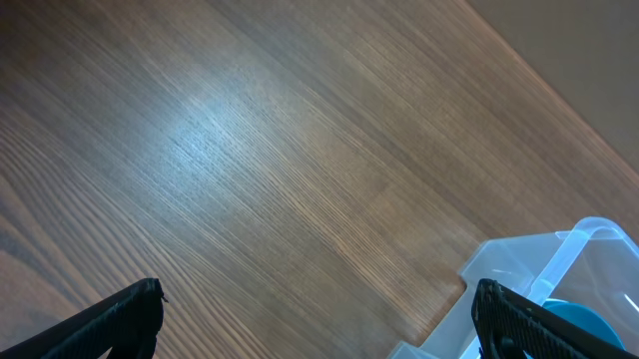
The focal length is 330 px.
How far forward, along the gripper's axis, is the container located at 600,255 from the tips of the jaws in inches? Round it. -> 6
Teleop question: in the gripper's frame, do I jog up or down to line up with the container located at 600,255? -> down
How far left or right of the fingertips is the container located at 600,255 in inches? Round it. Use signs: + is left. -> -10
